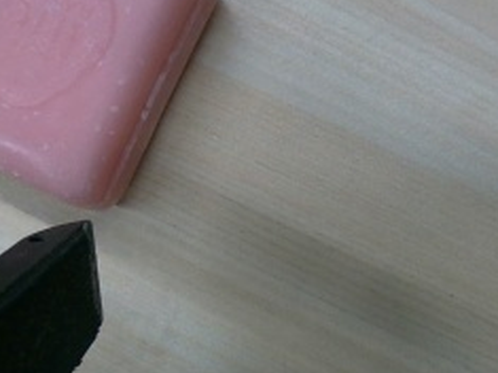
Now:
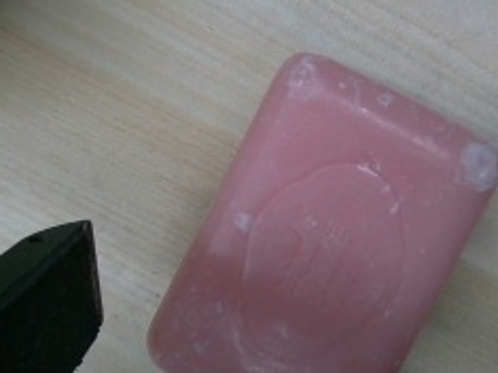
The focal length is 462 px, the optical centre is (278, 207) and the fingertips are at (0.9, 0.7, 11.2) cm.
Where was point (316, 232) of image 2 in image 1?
[41, 0]
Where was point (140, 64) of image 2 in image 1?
out of view
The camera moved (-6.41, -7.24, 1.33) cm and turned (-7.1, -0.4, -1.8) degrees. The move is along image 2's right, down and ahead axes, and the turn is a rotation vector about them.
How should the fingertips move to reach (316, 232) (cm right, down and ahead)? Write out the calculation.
In image 1: (41, 0)
Lens distortion: small
Corrected for the turn = (41, 0) rotated by (7.1, 0.4, 1.8) degrees = (37, -80)
Parallax in y = -80 − 232 = -312 px
Pixels from centre = -80 − 207 = -287 px
Depth = (focal length × move down − pixels from centre × move ahead) ÷ parallax = (462 × (-7.24) − (-287) × 1.33) ÷ (-312) = (-3344.88 − (-381.71)) ÷ (-312) = -2963.17 ÷ (-312) = 9.5 cm
Right of the camera = (x − centre x) × depth ÷ focal length = (316 − 278) × 9.5 ÷ 462 = 0.8 cm
Down from the camera = (y − centre y) × depth ÷ focal length = (232 − 207) × 9.5 ÷ 462 = 0.5 cm
From the fingertips = (right, down, depth) − fingertips = (0.8, 0.5, 9.5) − (0.9, 0.7, 11.2) = (-0.1, -0.2, -1.7) cm
Would the fingertips close on that exact spot? yes
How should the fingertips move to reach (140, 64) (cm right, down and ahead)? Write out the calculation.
In image 1: out of view, so can't triangulate
Depth by eye ≈ 12.2 cm
Right of the camera = (x − centre x) × depth ÷ focal length = (140 − 278) × 12.2 ÷ 462 = -3.6 cm
Down from the camera = (y − centre y) × depth ÷ focal length = (64 − 207) × 12.2 ÷ 462 = -3.8 cm
From the fingertips = (right, down, depth) − fingertips = (-3.6, -3.8, 12.2) − (0.9, 0.7, 11.2) = (-4.5, -4.5, 1.0) cm
Would the fingertips close on that exact spot? no
